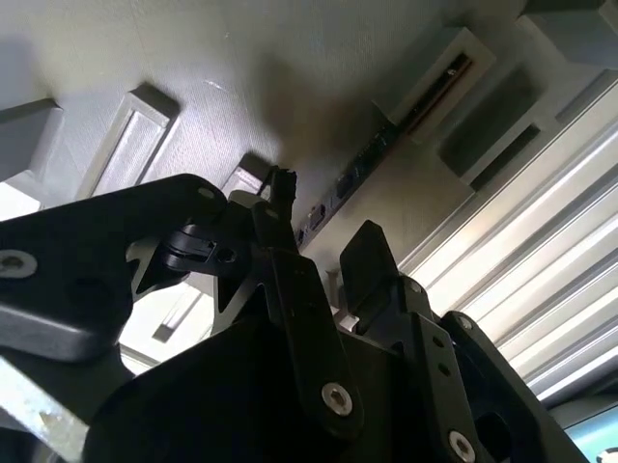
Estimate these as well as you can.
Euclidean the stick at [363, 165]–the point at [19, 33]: 13.4 cm
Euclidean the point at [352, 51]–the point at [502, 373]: 11.5 cm
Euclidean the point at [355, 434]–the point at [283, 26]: 13.0 cm
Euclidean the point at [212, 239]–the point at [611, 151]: 17.4 cm
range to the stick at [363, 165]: 14.9 cm
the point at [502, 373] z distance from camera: 9.3 cm
